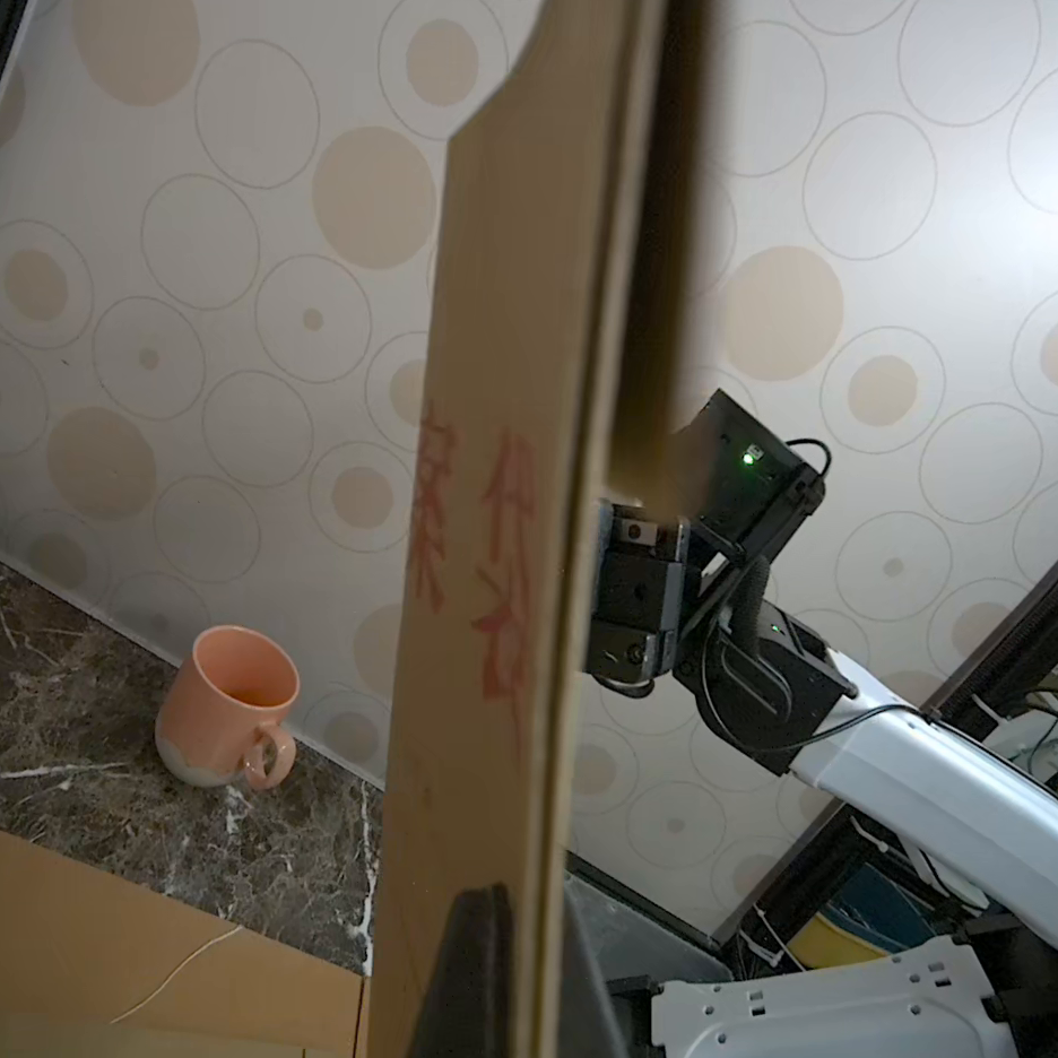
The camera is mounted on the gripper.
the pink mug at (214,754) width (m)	0.101
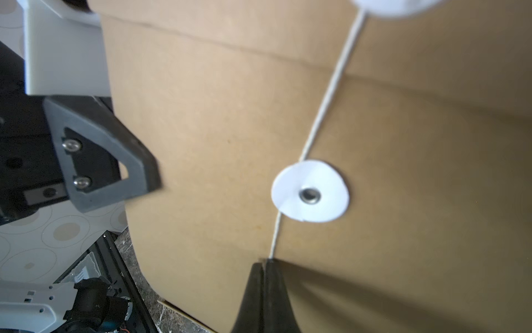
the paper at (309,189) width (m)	0.027
